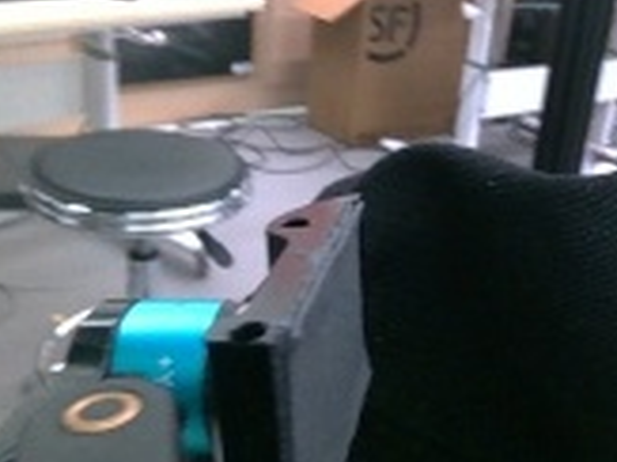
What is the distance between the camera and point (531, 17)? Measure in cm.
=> 283.9 centimetres
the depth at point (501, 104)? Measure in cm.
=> 251.7 centimetres
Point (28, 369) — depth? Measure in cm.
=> 164.3 centimetres
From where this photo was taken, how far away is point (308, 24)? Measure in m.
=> 3.065 metres
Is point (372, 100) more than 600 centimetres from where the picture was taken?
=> nope
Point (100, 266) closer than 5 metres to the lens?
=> yep
